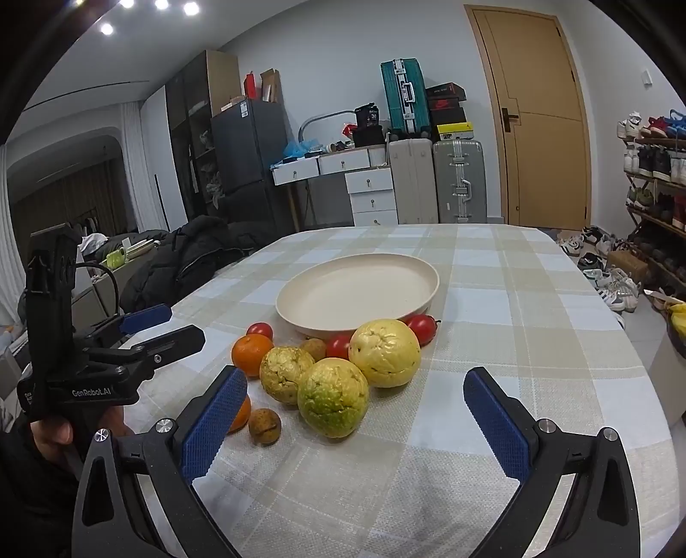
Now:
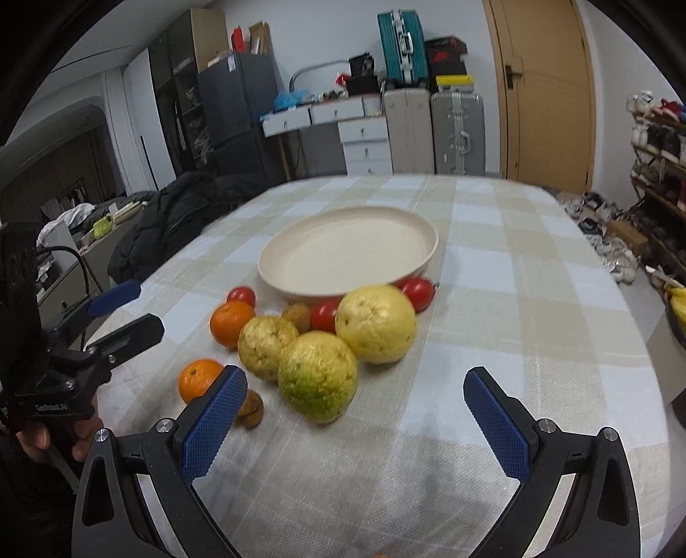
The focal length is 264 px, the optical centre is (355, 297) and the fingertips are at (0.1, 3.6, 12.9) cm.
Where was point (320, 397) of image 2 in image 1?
[336, 411]
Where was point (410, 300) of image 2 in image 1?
[415, 334]
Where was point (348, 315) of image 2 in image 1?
[360, 344]
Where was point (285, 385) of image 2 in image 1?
[304, 401]
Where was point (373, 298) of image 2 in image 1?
[382, 328]
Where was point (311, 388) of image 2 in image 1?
[328, 403]
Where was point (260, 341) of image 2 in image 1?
[281, 365]
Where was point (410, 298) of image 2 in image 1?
[414, 333]
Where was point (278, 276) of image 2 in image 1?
[294, 314]
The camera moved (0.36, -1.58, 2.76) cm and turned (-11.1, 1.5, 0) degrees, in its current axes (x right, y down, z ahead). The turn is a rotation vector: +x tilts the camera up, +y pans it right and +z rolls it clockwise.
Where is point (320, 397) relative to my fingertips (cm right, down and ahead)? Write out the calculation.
Same point in image 1: (336, 411)
Lens distortion: small
With the camera's turn undone = (336, 411) rotated by (11.1, -1.5, 0) degrees = (330, 355)
Parallax in y = 355 - 397 = -42 px
Pixels from centre = 355 - 297 = 58 px
Depth = (focal length * move down - pixels from centre * move ahead) / parallax = (264 * (-1.58) - 58 * 2.76) / (-42) = (-417.12 - 160.08) / (-42) = -577.2 / (-42) = 13.7 cm
Right of the camera ≈ -2.0 cm
Down from the camera ≈ 5.5 cm
From the fingertips = (right, down, depth) - fingertips = (-2.0, 5.5, 13.7) - (0.1, 3.6, 12.9) = (-2.1, 1.9, 0.8) cm
Is that point where the fingertips would close? no
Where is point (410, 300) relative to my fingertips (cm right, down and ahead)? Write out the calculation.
Same point in image 1: (415, 334)
Lens distortion: small
With the camera's turn undone = (415, 334) rotated by (11.1, -1.5, 0) degrees = (407, 283)
Parallax in y = 283 - 300 = -17 px
Pixels from centre = 283 - 297 = -14 px
Depth = (focal length * move down - pixels from centre * move ahead) / parallax = (264 * (-1.58) - (-14) * 2.76) / (-17) = (-417.12 - (-38.64)) / (-17) = -378.48 / (-17) = 22.3 cm
Right of the camera = (x - centre x) * depth / focal length = (410 - 355) * 22.3 / 264 = 4.6 cm
Down from the camera = (y - centre y) * depth / focal length = (300 - 297) * 22.3 / 264 = 0.3 cm
From the fingertips = (right, down, depth) - fingertips = (4.6, 0.3, 22.3) - (0.1, 3.6, 12.9) = (4.5, -3.3, 9.4) cm
Is that point where the fingertips would close? no
